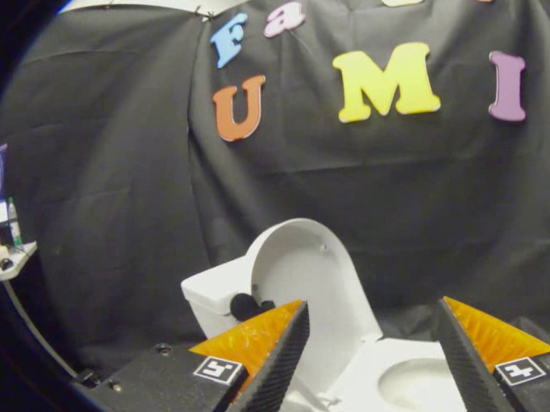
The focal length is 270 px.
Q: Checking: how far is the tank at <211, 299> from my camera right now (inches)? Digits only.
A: 14.5
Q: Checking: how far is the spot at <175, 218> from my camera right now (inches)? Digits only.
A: 52.1
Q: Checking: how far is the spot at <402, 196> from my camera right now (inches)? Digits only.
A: 37.2
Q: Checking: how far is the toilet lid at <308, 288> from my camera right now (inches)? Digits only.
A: 21.6
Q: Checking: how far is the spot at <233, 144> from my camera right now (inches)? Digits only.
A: 51.1
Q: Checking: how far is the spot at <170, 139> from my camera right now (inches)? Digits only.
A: 51.5
